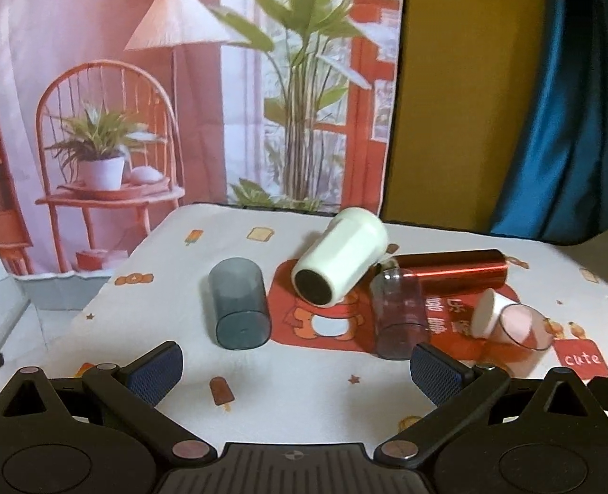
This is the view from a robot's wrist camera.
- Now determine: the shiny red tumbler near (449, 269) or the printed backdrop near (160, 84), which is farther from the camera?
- the printed backdrop
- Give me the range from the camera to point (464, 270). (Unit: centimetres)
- 43.3 cm
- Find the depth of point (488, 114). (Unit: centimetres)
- 56.6 cm
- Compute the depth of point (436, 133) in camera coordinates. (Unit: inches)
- 26.2 in
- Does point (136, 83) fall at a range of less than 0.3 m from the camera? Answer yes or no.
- no
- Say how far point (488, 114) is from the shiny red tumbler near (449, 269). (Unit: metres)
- 0.348 m
